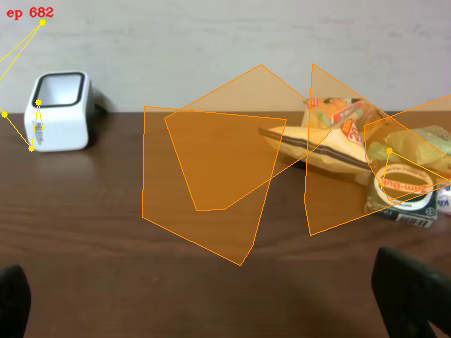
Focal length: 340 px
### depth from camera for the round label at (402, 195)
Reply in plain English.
The z-distance from the camera to the round label at (402, 195) is 34.2 centimetres.

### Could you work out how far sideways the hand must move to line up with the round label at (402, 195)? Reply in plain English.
To be in line with the round label at (402, 195), the fingertips should slide 21.4 centimetres right.

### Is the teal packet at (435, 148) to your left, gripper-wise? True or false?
false

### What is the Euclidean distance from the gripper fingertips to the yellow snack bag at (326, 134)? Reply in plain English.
The straight-line distance between the gripper tips and the yellow snack bag at (326, 134) is 33.2 centimetres.

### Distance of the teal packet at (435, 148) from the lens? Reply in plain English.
In camera coordinates, the teal packet at (435, 148) has a depth of 33.4 centimetres.

